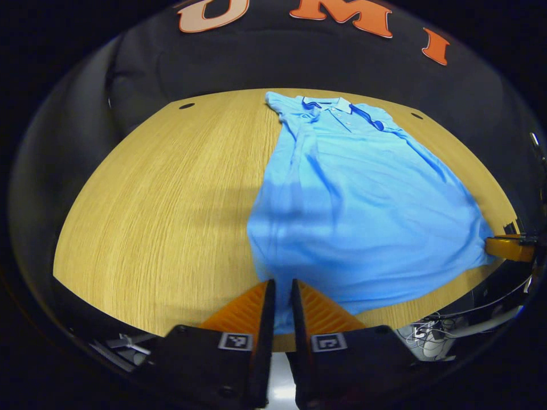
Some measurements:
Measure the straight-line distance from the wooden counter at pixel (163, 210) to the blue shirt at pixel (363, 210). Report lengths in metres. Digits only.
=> 0.253
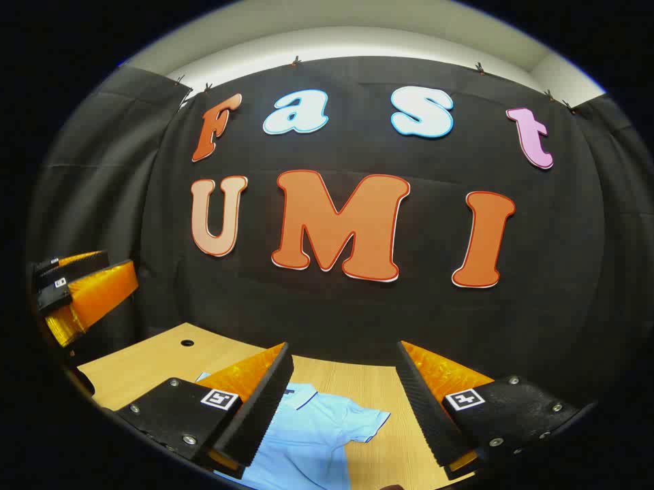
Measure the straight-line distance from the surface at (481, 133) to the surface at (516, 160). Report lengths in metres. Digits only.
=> 0.151
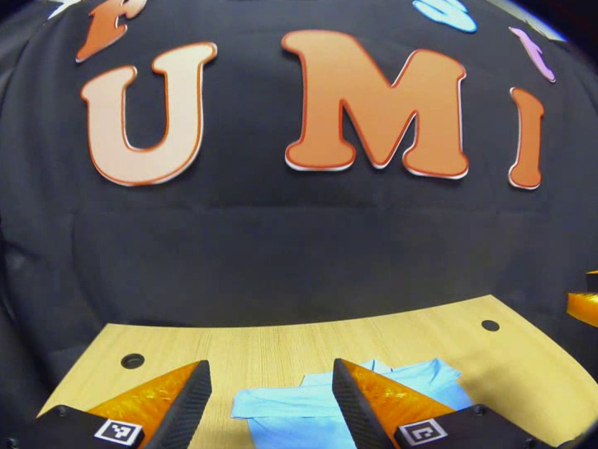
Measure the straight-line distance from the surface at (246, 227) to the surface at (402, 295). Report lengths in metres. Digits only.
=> 0.410
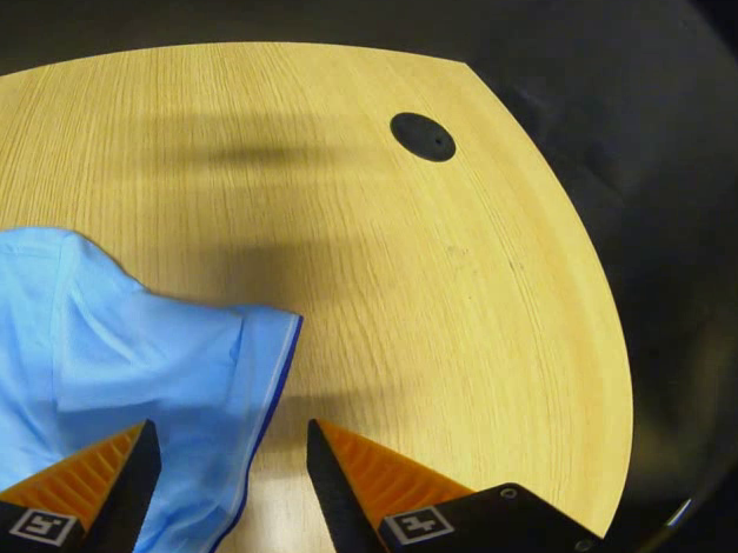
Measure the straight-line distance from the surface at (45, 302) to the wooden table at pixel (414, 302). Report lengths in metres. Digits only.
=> 0.179
